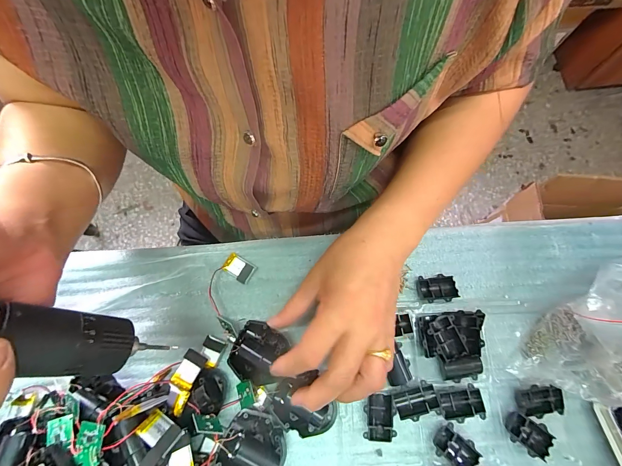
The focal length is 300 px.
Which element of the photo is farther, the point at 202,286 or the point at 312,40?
the point at 202,286

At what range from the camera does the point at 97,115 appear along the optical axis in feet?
0.660

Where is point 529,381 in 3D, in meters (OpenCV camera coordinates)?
(0.203, 0.138, 0.275)

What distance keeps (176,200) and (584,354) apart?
1.182 m

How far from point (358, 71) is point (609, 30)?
1.554 meters

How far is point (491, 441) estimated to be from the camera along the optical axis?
0.880 ft

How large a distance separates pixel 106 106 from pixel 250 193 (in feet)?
0.362

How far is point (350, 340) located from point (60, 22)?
26.8cm

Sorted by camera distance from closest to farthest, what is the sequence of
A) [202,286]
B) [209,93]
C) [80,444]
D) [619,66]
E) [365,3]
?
[365,3] < [209,93] < [80,444] < [202,286] < [619,66]

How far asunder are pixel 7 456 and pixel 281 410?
22.3 cm

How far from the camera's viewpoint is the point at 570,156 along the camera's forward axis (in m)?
1.171

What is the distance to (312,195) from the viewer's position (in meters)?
0.255

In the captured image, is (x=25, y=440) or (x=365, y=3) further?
(x=25, y=440)

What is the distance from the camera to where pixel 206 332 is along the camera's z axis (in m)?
0.304

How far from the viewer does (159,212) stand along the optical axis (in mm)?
1127

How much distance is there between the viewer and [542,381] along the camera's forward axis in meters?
0.270

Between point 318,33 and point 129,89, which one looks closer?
point 318,33

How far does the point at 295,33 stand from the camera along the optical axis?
0.522 feet

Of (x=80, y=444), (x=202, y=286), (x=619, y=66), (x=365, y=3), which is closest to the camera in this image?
(x=365, y=3)

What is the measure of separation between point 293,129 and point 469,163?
166 mm

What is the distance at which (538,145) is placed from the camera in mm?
1213

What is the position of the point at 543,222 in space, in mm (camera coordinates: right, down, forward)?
(256, -12, 327)

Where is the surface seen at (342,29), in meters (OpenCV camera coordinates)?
(0.017, -0.112, 0.163)
